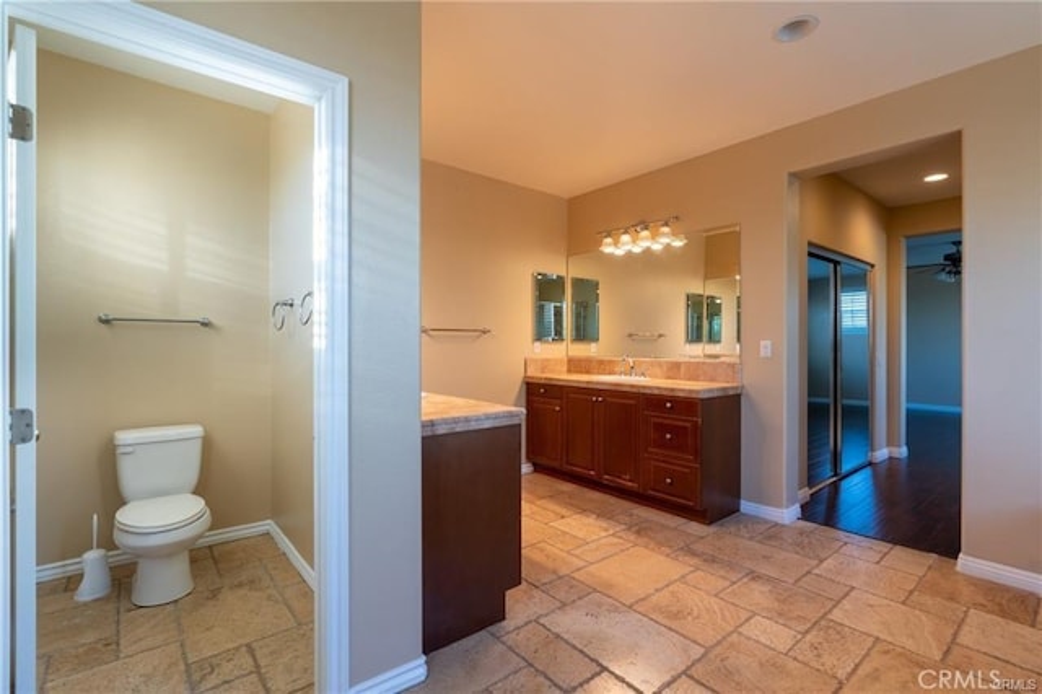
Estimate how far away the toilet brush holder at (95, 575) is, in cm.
231.6
